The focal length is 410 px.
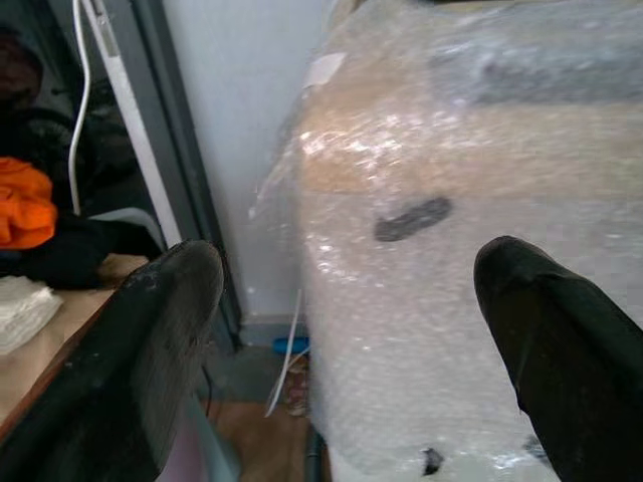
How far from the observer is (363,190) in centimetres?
28.4

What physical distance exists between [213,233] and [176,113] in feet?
0.865

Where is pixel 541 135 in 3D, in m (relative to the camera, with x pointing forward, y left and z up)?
(0.252, -0.133, 0.066)

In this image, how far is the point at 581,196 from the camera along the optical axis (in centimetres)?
25.8

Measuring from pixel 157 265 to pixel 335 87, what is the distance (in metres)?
0.243

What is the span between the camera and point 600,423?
0.199 feet

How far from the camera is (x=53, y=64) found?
0.829 m

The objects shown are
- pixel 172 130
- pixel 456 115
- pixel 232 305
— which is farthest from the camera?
pixel 232 305

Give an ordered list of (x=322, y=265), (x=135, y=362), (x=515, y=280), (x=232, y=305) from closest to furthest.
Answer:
(x=135, y=362), (x=515, y=280), (x=322, y=265), (x=232, y=305)

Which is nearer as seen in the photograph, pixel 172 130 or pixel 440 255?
pixel 440 255

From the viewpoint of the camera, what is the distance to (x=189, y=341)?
8.2cm

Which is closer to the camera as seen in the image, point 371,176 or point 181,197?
point 371,176

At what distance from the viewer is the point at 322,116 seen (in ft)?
0.920

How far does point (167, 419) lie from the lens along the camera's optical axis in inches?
2.79

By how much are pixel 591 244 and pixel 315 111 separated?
0.673 feet

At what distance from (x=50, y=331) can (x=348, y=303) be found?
0.247m

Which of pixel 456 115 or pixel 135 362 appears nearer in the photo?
pixel 135 362

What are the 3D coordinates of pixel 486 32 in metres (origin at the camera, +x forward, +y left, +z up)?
(0.290, -0.114, 0.149)

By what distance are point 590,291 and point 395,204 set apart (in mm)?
215

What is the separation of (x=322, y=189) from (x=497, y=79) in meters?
0.136

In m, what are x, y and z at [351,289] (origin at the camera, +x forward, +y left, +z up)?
(0.318, -0.019, -0.038)

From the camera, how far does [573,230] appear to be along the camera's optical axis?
0.268 meters

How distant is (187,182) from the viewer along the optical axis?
0.865m
